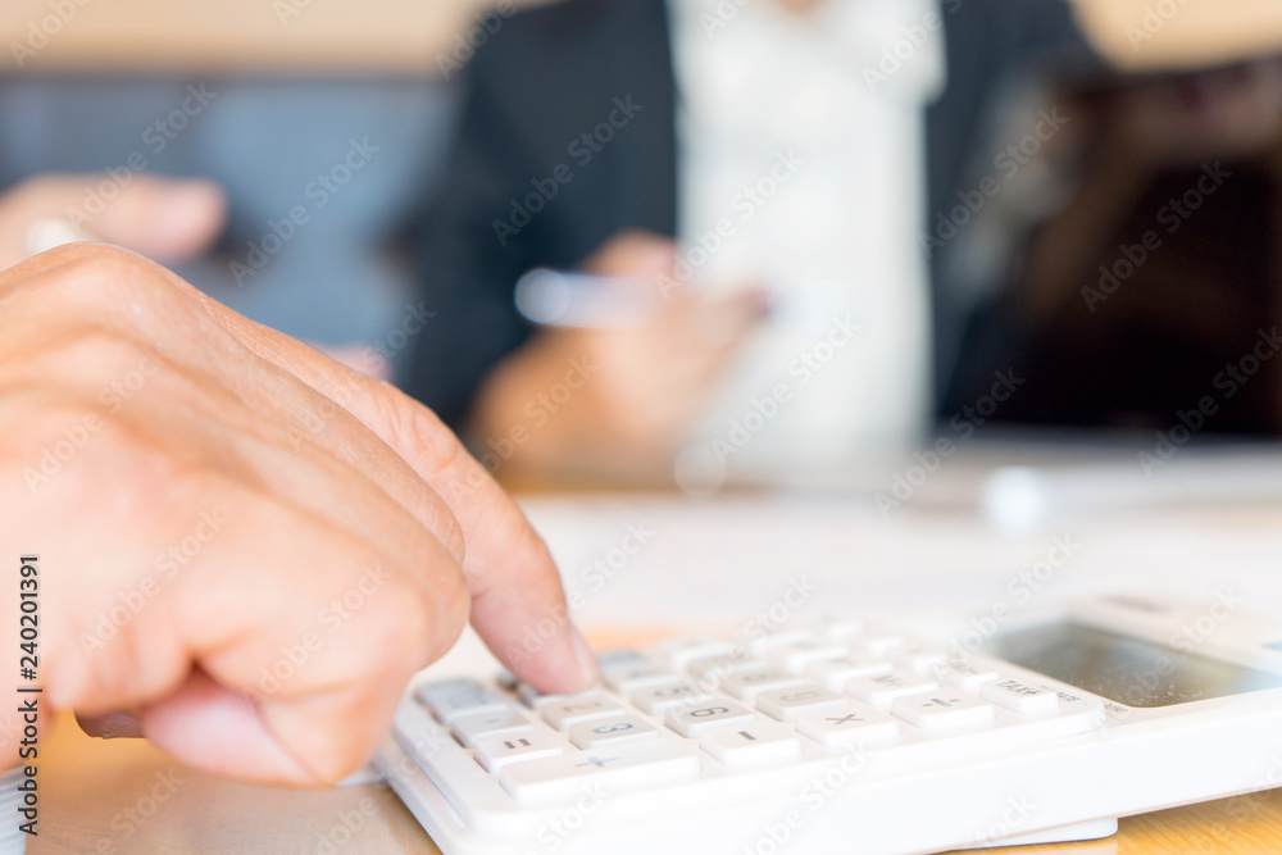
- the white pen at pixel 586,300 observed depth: 69.0 centimetres
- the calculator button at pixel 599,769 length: 3.3 centimetres
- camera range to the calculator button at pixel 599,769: 26.3 centimetres
